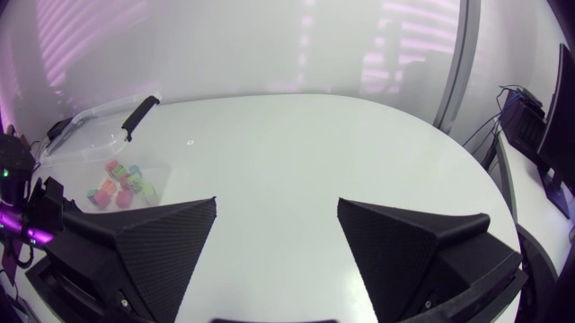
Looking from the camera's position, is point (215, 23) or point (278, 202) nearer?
point (278, 202)

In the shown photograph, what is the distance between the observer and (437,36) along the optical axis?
1.737ft

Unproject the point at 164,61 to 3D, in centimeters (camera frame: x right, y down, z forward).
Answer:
(-41.5, -32.6, 60.7)

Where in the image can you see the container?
[91,135]

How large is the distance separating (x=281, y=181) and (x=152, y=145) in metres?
0.38

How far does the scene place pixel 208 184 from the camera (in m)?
0.38

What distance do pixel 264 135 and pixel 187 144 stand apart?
203 mm

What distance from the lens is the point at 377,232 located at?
67 mm

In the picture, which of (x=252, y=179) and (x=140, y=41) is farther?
(x=140, y=41)

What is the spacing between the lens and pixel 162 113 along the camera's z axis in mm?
645

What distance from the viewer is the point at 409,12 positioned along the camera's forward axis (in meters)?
0.49

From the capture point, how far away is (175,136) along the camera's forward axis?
523 mm

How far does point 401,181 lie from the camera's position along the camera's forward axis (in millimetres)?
367

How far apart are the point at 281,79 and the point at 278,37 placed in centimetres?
15.1

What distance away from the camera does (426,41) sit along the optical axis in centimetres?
55.2

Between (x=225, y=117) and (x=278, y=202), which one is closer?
(x=278, y=202)

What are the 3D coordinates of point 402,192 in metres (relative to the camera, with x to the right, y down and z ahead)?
(0.244, 0.082, 0.345)

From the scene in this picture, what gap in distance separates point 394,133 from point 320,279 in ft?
1.43
